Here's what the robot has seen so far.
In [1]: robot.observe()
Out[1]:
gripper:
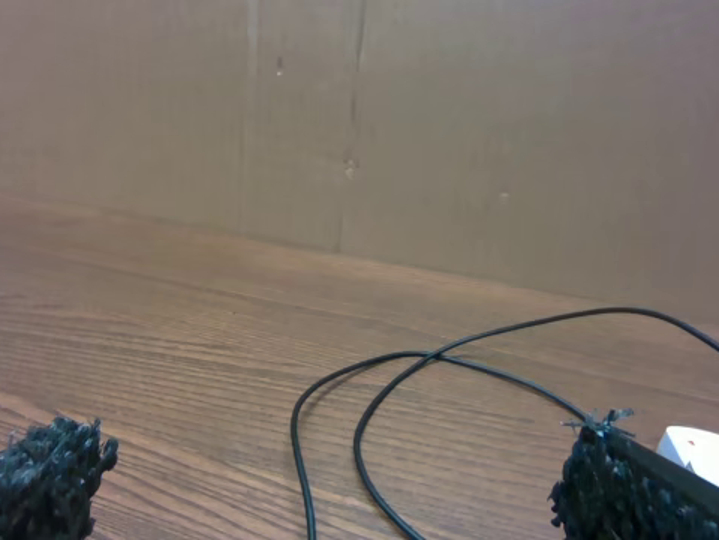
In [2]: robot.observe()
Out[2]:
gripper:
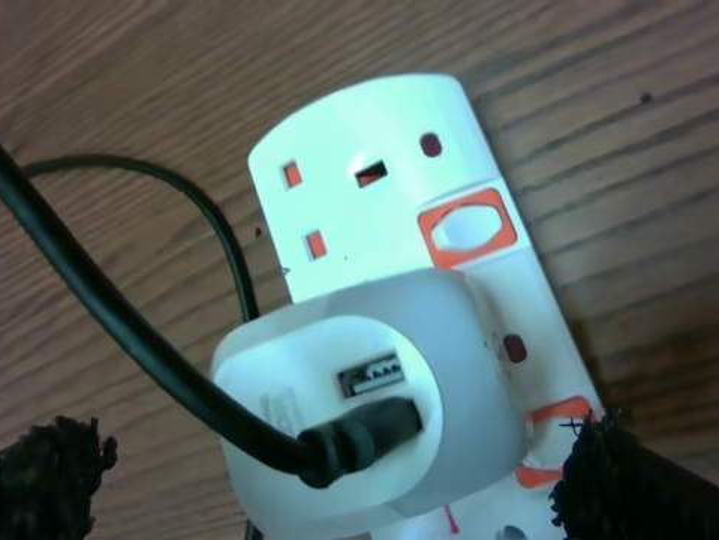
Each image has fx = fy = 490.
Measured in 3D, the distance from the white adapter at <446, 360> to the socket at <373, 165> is 2.4 inches.
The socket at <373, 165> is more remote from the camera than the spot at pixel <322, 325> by 1.3 inches.
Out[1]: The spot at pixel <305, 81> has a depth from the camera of 23.3 inches.
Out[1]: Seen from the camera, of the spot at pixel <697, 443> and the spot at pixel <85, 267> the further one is the spot at pixel <85, 267>.
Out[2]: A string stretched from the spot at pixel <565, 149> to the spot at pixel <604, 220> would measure 0.9 inches.
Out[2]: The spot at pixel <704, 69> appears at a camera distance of 4.9 inches.
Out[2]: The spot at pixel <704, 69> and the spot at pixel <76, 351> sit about 9.5 inches from each other.
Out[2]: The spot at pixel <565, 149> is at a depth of 5.4 inches.
